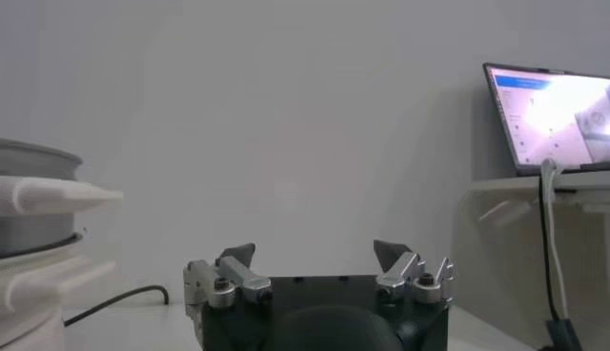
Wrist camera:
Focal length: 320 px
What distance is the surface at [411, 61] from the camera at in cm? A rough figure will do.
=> Roughly 65 centimeters from the viewpoint.
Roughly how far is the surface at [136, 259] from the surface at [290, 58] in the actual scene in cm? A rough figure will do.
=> Approximately 46 centimeters.
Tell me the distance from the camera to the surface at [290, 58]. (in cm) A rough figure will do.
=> 61 centimeters.
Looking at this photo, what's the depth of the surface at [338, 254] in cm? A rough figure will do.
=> The camera is 59 centimeters from the surface at [338, 254].
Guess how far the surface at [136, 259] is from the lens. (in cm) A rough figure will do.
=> It's roughly 54 centimeters from the lens.
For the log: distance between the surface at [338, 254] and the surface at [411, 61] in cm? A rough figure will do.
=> Just about 42 centimeters.
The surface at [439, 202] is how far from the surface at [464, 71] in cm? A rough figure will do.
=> Looks like 29 centimeters.
